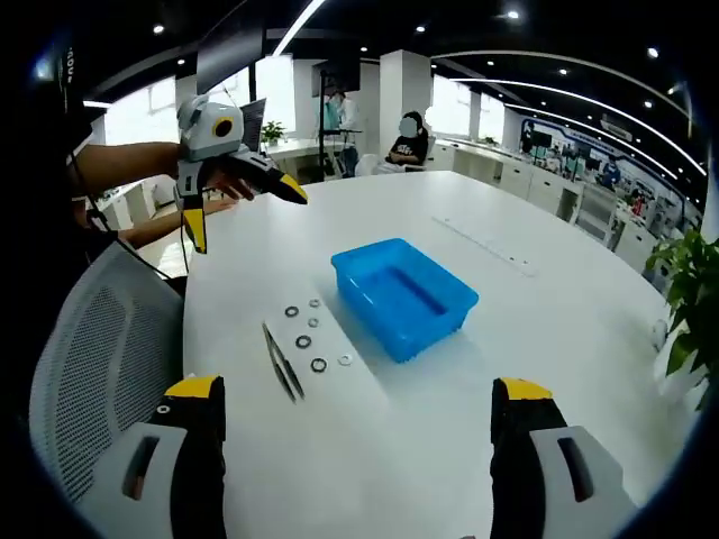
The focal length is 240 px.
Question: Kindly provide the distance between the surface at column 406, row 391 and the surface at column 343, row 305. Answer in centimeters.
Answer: 14.5 centimeters

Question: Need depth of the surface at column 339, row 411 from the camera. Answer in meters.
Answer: 0.201 meters

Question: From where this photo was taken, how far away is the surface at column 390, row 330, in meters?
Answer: 0.233 meters

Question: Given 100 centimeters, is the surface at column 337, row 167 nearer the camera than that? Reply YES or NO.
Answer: NO

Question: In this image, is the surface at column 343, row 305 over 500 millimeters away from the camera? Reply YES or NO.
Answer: NO

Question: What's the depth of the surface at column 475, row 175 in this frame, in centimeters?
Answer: 296.8 centimeters

